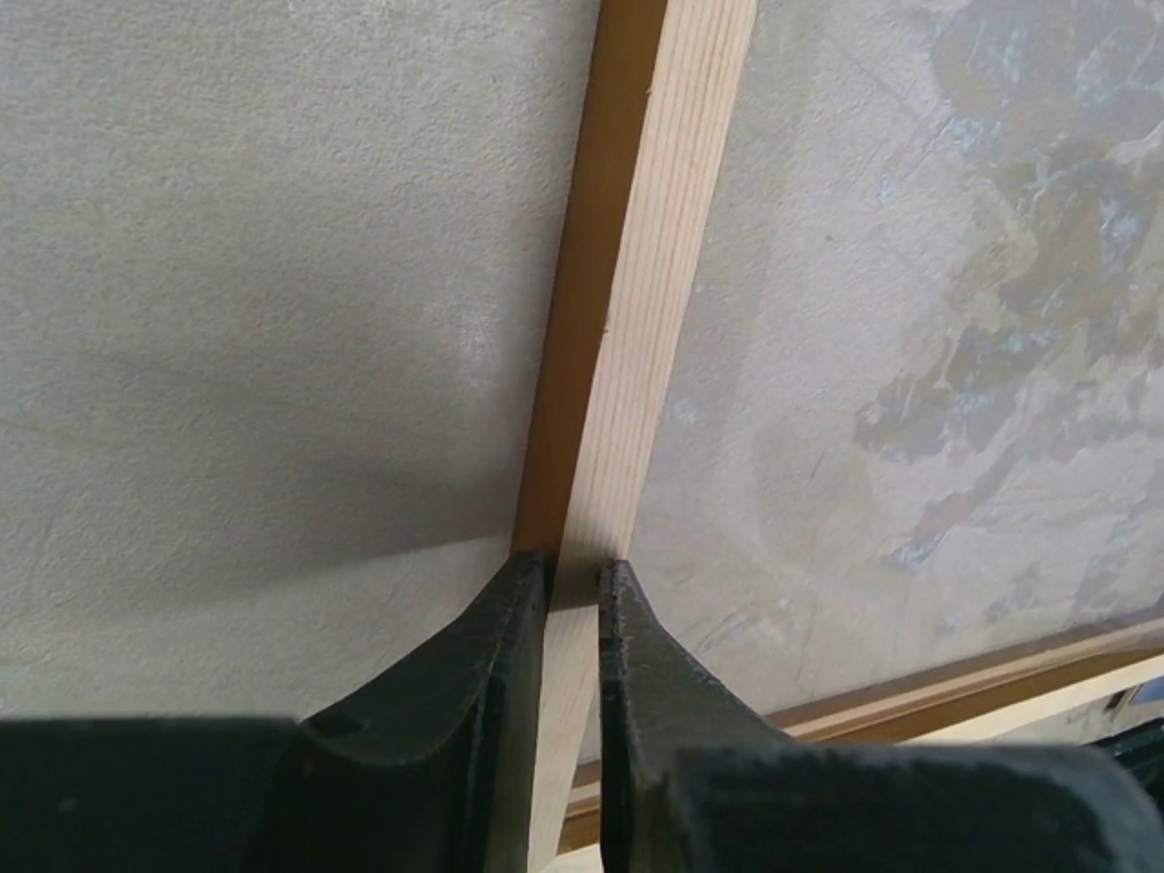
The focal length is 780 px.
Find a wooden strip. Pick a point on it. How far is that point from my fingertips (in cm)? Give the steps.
Where the fingertips would meet: at (571, 572), depth ≈ 14.8 cm
Wooden strip: at (668, 53), depth ≈ 11.6 cm
Ahead = object depth - fingertip depth = 11.6 - 14.8 = -3.2 cm
Right of the fingertips ≈ 1.6 cm
Down from the fingertips ≈ -8.2 cm
Distance = sqrt(ahead^2 + right^2 + down^2) = sqrt((-3.2)^2 + 1.6^2 + (-8.2)^2) = 8.9 cm
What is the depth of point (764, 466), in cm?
18.4
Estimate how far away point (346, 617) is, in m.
0.151
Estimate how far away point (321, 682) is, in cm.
15.6
